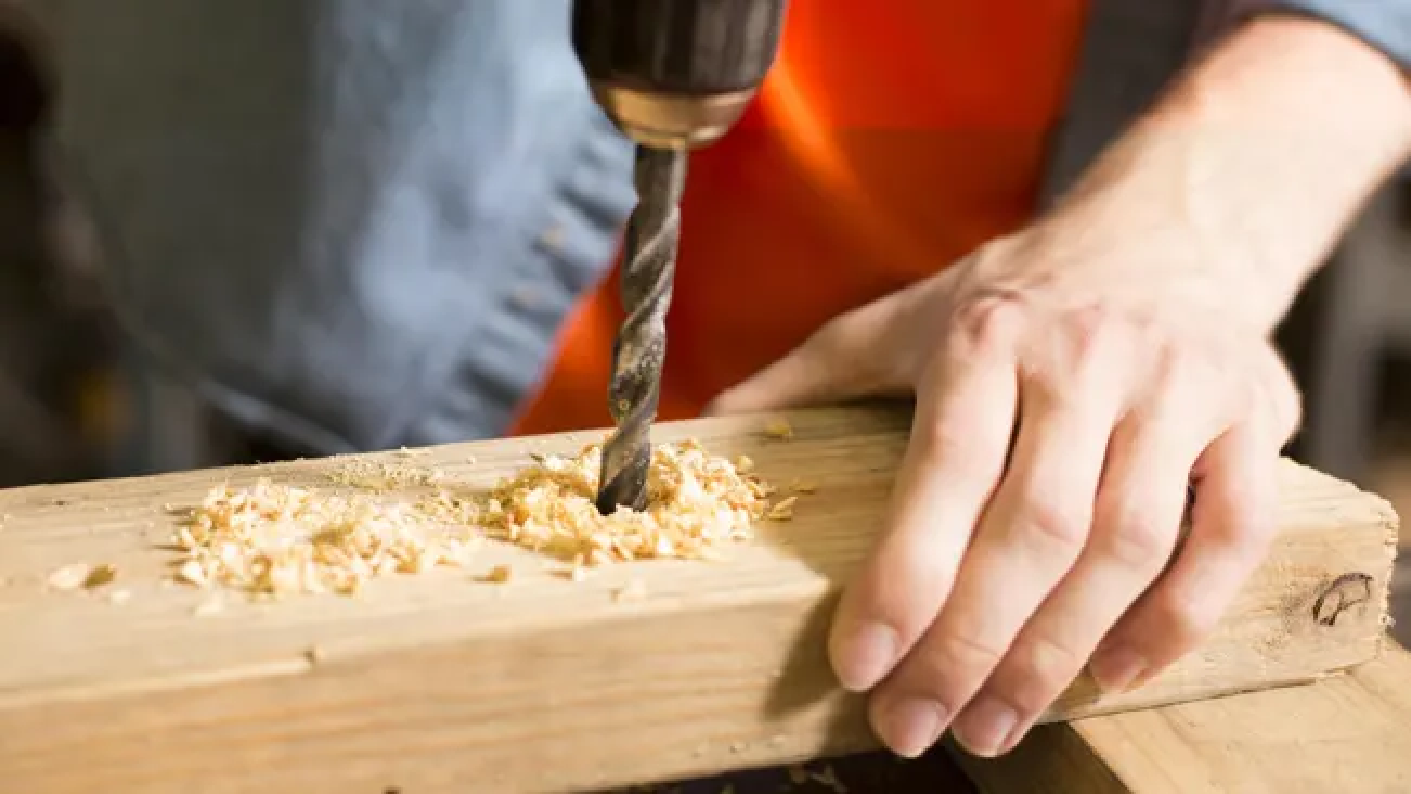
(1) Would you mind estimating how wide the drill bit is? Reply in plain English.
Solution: About 10 mm.
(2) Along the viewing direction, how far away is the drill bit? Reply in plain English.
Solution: About 509 mm.
